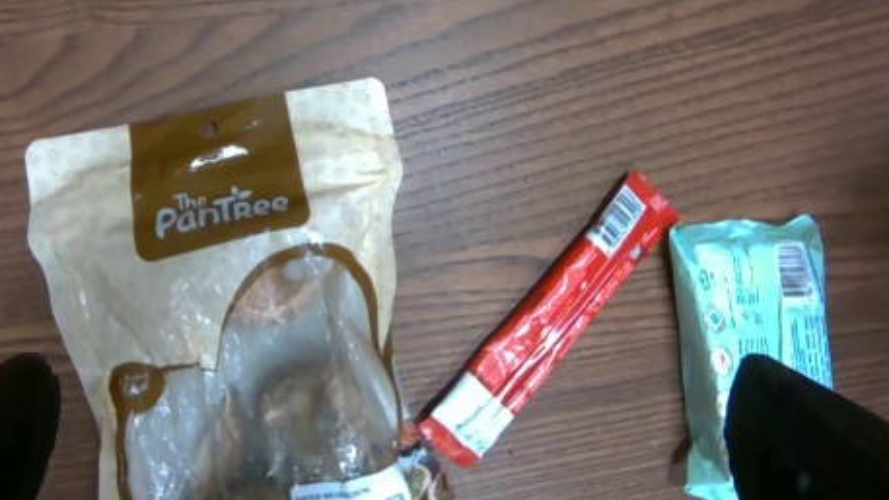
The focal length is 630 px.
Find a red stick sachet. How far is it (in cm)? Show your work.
Pixel: (512, 362)
Edge pixels: (441, 449), (656, 190)
Size in the image = √((656 − 441)² + (449 − 190)²) = 337 px
Real size ≈ 15.7 cm
Distance from the camera = focal length × real size ÷ size in the image = 630 × 15.7 ÷ 337 = 29.4 cm
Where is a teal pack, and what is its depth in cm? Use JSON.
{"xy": [751, 273], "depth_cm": 29.7}
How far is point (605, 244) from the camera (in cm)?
29.5
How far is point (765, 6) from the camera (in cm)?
33.1
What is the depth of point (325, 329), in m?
0.266
